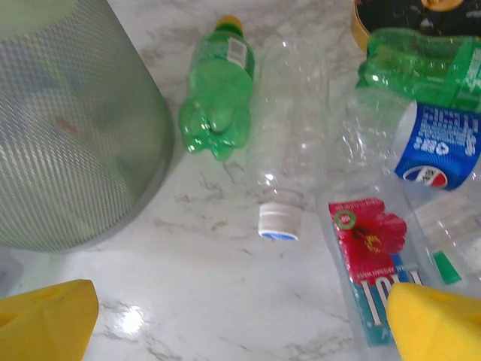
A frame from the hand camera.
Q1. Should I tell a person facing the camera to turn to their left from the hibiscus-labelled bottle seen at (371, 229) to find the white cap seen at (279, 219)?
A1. no

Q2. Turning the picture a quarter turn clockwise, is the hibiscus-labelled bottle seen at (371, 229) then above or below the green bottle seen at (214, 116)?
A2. below

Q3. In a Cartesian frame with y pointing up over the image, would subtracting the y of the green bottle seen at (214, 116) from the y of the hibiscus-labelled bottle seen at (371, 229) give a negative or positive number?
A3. negative

